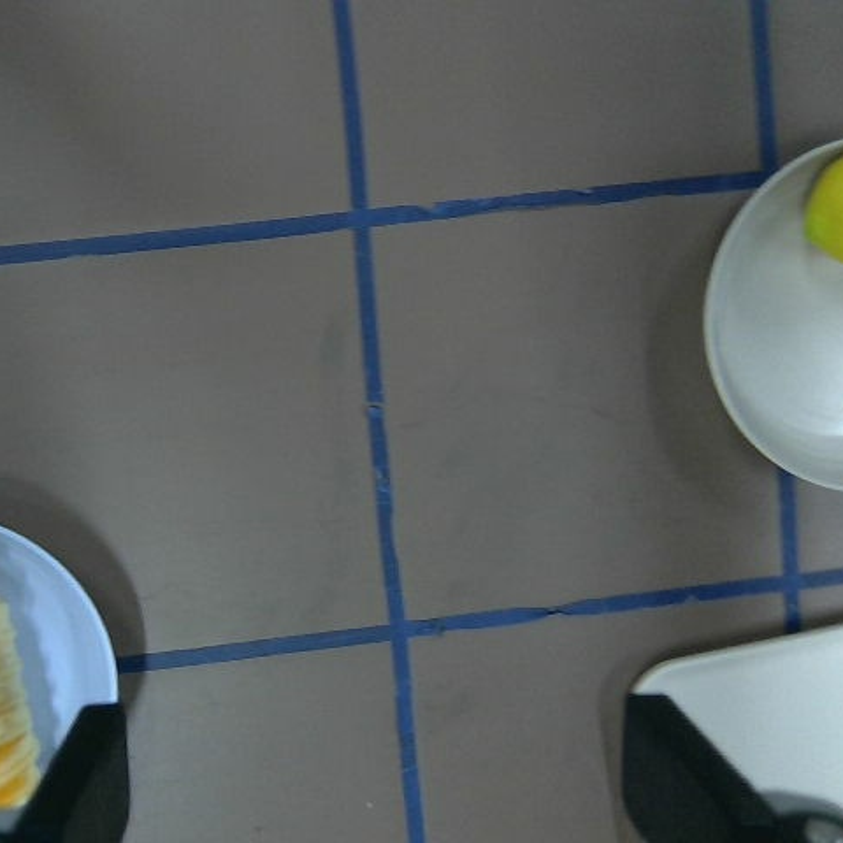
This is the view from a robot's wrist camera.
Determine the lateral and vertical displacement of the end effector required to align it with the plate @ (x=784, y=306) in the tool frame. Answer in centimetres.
Right by 25.8 centimetres, up by 8.9 centimetres

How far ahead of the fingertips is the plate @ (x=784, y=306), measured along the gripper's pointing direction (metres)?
Approx. 0.318 metres

